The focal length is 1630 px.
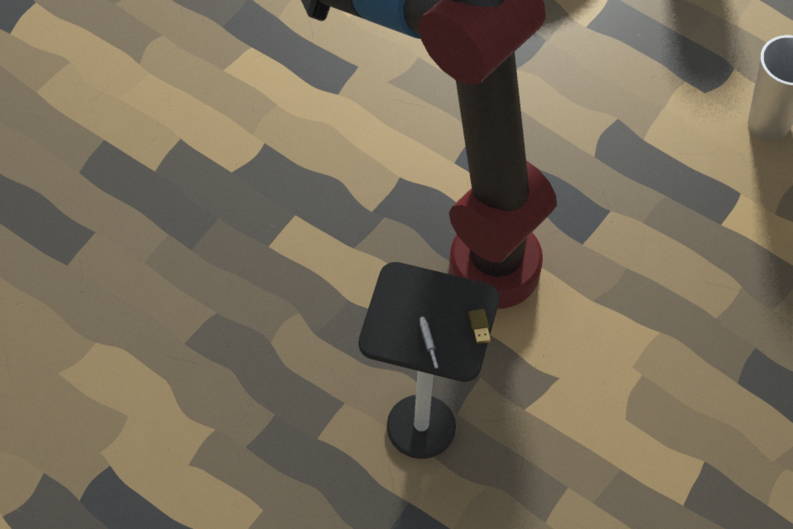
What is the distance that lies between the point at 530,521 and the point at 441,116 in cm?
47.9

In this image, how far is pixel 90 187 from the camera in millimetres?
1730

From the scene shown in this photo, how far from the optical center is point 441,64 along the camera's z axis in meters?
1.358

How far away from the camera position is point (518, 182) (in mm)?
1524

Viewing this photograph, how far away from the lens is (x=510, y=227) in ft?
5.076

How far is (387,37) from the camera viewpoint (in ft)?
6.041

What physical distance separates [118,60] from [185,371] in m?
0.400

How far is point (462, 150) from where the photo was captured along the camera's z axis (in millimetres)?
1764

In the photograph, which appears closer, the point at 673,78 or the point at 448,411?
the point at 448,411

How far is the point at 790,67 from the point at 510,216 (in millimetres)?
405

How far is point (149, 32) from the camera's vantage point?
183.8 cm

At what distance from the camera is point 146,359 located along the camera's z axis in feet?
5.334

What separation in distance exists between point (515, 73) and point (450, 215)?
7.92 inches

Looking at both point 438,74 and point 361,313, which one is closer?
point 361,313

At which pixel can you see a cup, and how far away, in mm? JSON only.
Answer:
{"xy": [773, 91], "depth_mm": 1697}

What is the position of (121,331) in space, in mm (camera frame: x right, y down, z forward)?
(-278, 67, 1642)

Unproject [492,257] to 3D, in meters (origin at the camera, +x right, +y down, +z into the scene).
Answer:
(0.093, -0.007, 1.579)

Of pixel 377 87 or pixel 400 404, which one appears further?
pixel 377 87
